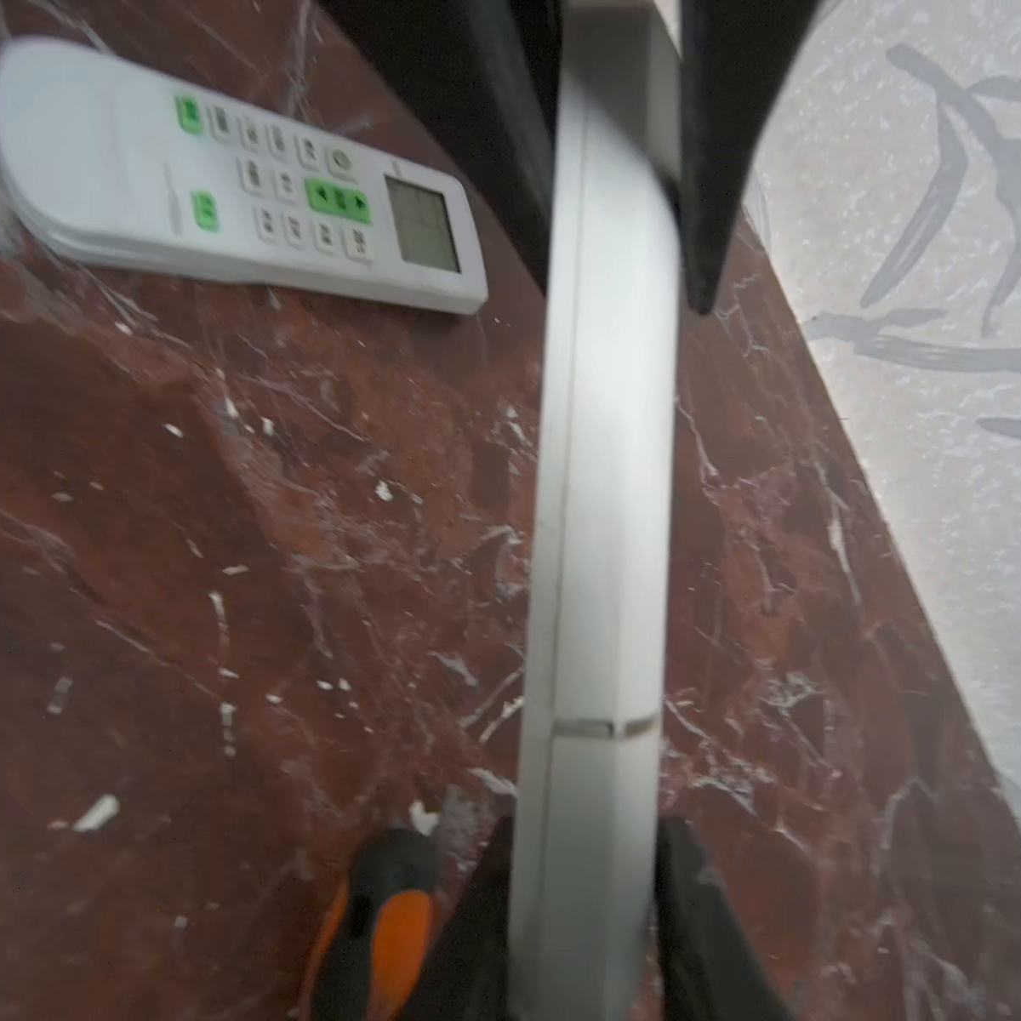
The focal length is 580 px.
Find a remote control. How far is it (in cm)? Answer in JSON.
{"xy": [154, 175], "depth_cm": 16.9}
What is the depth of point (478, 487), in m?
0.240
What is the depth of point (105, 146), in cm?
16.2
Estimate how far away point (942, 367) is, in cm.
49.2
